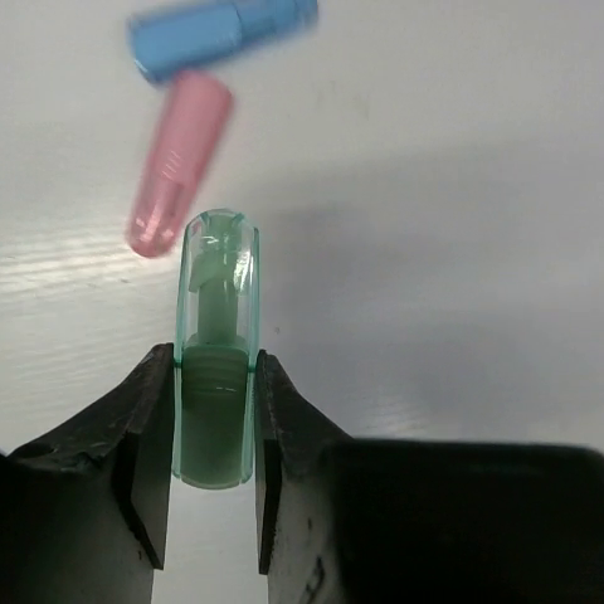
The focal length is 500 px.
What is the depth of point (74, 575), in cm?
6.2
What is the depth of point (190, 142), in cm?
21.6
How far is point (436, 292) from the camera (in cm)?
23.8
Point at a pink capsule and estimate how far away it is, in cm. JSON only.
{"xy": [199, 106], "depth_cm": 21.3}
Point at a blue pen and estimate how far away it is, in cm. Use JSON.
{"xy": [176, 38], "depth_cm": 20.7}
